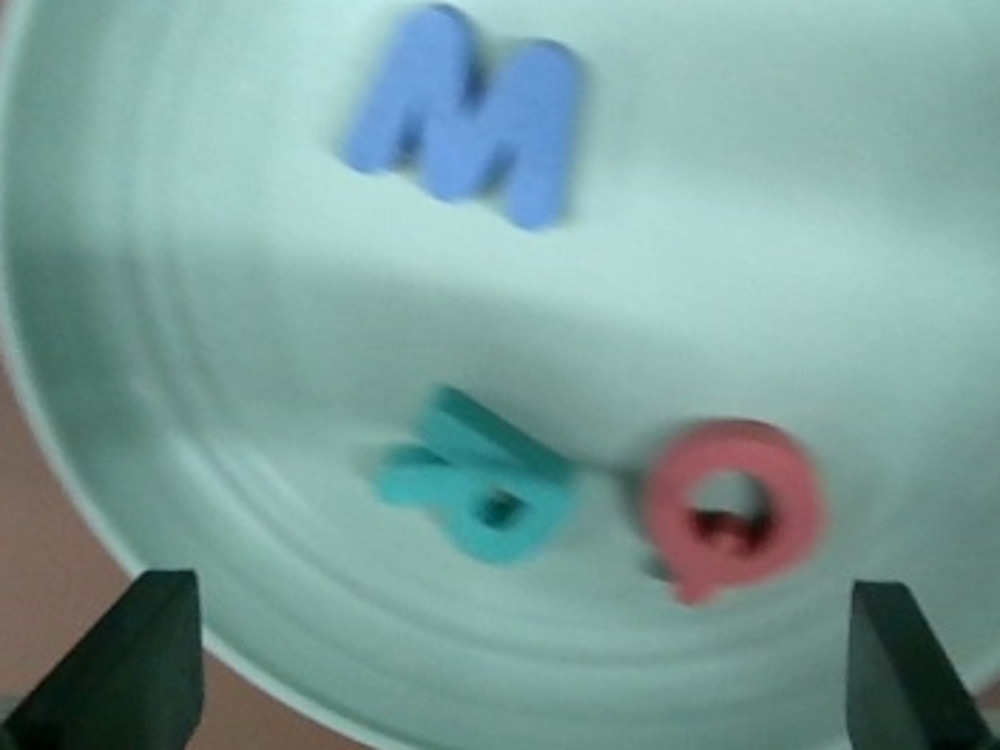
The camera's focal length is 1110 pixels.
**Question:** Determine the axial distance between the fingertips and the blue letter located at (478,134). Report lengths in inches. Round it. Number only.
**Answer:** 1

**Question:** Estimate the distance between the camera and the plate located at (893,166). Report lengths in inches. Round it. Number only.
**Answer:** 7

**Question:** How far must the end effector travel sideways and vertically to aim directly at the blue letter located at (478,134) (inches)? Round it.
**Answer:** left 0, then up 3

**Question:** is the plate located at (893,166) on the gripper's right side
**Answer:** Yes.

